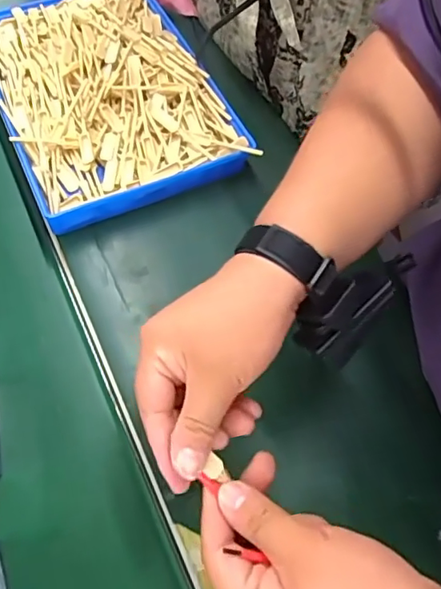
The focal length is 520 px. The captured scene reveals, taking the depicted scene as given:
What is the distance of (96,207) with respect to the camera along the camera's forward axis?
1.594ft

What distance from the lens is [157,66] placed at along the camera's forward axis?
553 millimetres

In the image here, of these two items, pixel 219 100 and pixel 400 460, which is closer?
pixel 400 460

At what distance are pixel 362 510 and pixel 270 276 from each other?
0.233m

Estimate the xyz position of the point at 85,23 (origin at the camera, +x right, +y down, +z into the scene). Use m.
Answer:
(-0.158, -0.318, 0.551)

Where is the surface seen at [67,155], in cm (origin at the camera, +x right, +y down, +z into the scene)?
(-16.5, -15.0, 52.5)

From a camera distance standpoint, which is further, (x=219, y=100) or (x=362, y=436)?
(x=219, y=100)

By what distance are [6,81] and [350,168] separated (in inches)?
15.56

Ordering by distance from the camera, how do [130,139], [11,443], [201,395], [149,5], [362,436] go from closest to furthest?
[201,395], [11,443], [362,436], [130,139], [149,5]

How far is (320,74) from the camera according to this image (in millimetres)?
532

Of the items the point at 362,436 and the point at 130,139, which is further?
the point at 130,139

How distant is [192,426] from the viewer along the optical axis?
31.7 centimetres

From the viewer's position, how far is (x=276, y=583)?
0.984ft

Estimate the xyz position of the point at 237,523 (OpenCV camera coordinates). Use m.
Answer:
(0.006, 0.124, 0.321)

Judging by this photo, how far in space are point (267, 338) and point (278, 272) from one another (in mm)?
40

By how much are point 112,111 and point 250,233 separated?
27.3cm

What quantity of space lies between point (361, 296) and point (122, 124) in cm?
32.4

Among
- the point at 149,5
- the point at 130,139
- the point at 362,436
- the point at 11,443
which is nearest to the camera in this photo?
the point at 11,443

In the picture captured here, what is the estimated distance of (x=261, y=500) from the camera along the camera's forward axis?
0.324 m

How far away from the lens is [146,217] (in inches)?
21.18

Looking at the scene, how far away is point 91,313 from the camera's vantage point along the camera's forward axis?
0.476 metres

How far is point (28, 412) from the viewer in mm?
444

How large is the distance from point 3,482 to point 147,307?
18.5 cm
